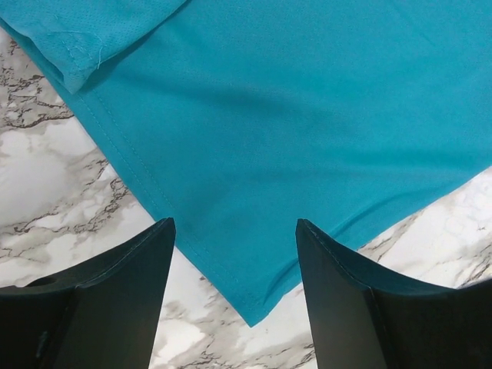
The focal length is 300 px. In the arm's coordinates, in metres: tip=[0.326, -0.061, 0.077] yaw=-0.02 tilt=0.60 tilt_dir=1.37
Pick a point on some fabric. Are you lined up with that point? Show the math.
Fabric: pixel (251, 117)
Going straight down, the gripper lands at: (227, 191)
Error right in the picture ≈ 0.015 m
Error up in the picture ≈ 0.048 m
Picture right, in the arm's axes = (cos(yaw), sin(yaw)) = (cos(-0.02), sin(-0.02)) = (1.000, -0.020)
Picture up, in the arm's axes = (-sin(yaw), cos(yaw)) = (0.020, 1.000)
Move = error right * picture right + error up * picture up = 0.015 * (1.000, -0.020) + 0.048 * (0.020, 1.000) = (0.016, 0.048) m
New position = tip + move = (0.326, -0.061) + (0.016, 0.048) = (0.342, -0.013) m
Distance to move = sqrt(0.016^2 + 0.048^2) = 0.051 m
Lined up (within 0.02 m)? 0.051 >= 0.02, so no
